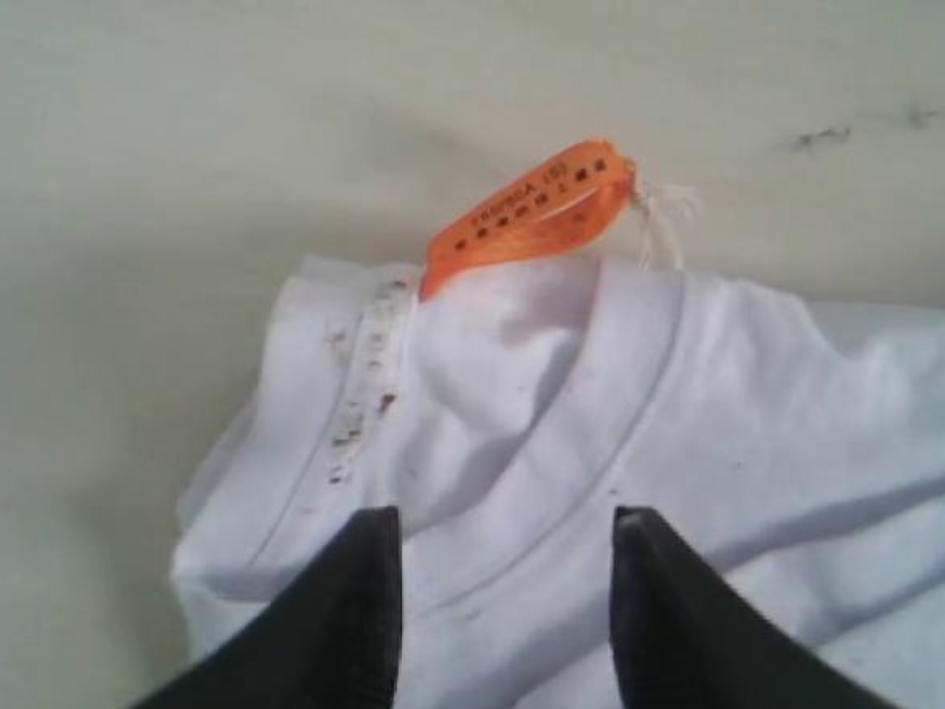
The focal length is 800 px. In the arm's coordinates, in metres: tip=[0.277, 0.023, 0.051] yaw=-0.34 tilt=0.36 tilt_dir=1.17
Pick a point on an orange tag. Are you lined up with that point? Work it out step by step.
Orange tag: pixel (527, 210)
Where the gripper would land: (505, 515)
Error right in the image ~ 0.004 m
Error up in the image ~ 0.059 m
Image right, in the arm's axes = (cos(yaw), sin(yaw)) = (cos(-0.34), sin(-0.34)) = (0.943, -0.333)
Image up, in the arm's axes = (-sin(yaw), cos(yaw)) = (0.333, 0.943)
Move = error right * image right + error up * image up = 0.004 * (0.943, -0.333) + 0.059 * (0.333, 0.943) = (0.023, 0.054) m
Target = tip + move = (0.277, 0.023) + (0.023, 0.054) = (0.300, 0.077) m
Length of the move = sqrt(0.023**2 + 0.054**2) = 0.059 m
Lined up (within 0.02 m)? 0.059 >= 0.02, so no
